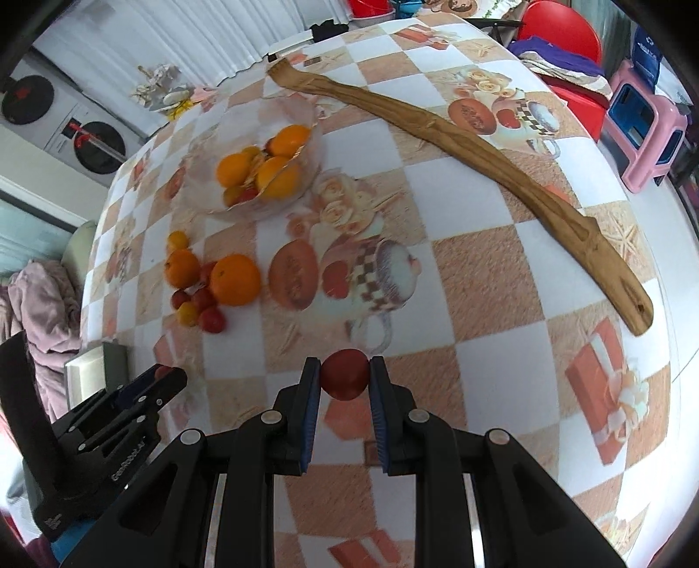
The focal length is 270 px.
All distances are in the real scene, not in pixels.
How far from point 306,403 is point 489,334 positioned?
11.6cm

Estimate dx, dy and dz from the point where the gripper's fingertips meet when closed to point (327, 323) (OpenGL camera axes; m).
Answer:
(-0.011, 0.020, -0.045)

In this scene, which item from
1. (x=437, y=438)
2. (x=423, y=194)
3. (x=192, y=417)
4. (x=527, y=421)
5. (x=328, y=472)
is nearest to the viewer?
(x=437, y=438)

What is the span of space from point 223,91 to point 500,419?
0.54 m

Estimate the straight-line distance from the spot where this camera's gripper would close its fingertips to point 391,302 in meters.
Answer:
0.06

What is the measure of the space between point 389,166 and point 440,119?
63mm

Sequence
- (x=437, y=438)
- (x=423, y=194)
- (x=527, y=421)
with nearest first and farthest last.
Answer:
(x=437, y=438), (x=527, y=421), (x=423, y=194)

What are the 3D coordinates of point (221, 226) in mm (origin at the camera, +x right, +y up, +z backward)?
(-113, 67, -227)

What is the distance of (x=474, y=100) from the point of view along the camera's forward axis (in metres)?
0.17

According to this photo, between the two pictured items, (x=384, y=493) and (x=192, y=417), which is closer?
(x=384, y=493)

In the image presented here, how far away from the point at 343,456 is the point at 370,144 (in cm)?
23.4

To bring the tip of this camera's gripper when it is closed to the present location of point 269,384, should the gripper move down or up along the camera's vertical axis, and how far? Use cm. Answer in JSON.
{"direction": "down", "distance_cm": 2.4}

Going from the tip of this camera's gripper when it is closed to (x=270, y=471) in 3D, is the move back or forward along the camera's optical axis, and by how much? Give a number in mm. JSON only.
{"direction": "back", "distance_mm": 73}

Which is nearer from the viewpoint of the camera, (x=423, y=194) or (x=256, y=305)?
(x=423, y=194)

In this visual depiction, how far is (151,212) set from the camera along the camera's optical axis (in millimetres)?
287

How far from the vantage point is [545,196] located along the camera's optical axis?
133mm

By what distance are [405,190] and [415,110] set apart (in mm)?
83

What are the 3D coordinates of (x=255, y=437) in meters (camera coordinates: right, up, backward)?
(-0.023, -0.037, -0.062)

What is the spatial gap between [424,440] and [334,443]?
0.11m

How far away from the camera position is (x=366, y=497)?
14.0cm

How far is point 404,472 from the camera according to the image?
0.06 m

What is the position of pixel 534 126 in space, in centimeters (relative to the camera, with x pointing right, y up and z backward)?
(16.2, 14.5, -14.9)

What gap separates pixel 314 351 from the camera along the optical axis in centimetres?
17.3

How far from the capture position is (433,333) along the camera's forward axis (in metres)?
0.15

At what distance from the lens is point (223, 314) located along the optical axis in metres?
0.20

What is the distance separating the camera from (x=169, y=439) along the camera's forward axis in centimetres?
19.8

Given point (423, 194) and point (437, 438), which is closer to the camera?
point (437, 438)
